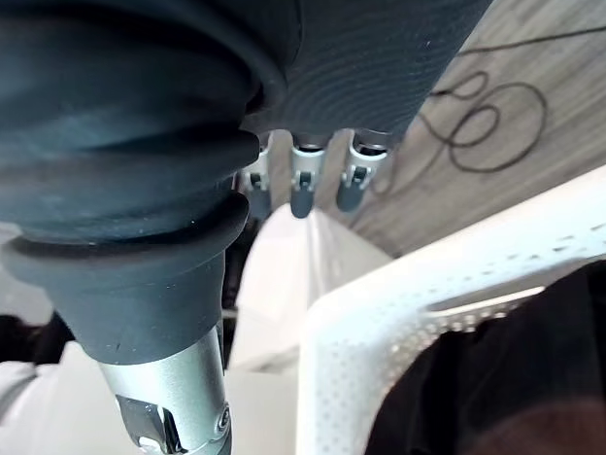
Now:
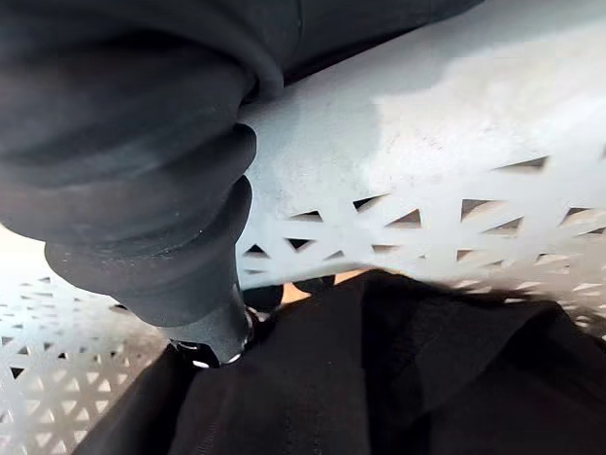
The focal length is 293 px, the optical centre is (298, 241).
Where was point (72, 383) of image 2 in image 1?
out of view
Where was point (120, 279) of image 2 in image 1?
moved
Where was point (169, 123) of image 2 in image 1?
on the gripper
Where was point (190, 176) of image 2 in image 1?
on the gripper
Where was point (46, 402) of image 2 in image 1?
out of view
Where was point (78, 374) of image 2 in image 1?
out of view
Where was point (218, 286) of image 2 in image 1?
on the gripper
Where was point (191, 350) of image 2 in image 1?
on the gripper
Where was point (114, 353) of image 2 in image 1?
out of view
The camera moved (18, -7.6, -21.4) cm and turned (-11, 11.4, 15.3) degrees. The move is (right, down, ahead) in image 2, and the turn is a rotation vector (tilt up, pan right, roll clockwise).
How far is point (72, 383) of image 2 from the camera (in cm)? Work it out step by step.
Match in image 1: out of view, so can't triangulate
Depth ≈ 16.0 cm
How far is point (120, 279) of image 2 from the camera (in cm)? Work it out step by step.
Match in image 1: it moved, so can't triangulate
Depth ≈ 5.9 cm
